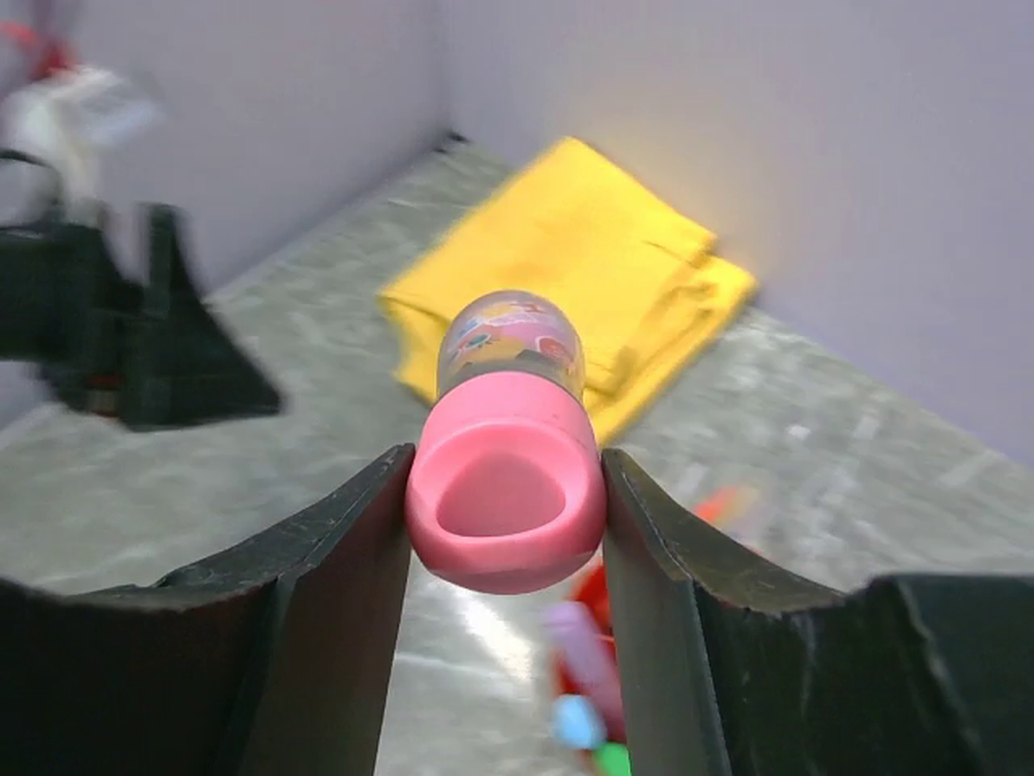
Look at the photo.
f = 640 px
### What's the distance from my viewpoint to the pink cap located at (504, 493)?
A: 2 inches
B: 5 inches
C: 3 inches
B: 5 inches

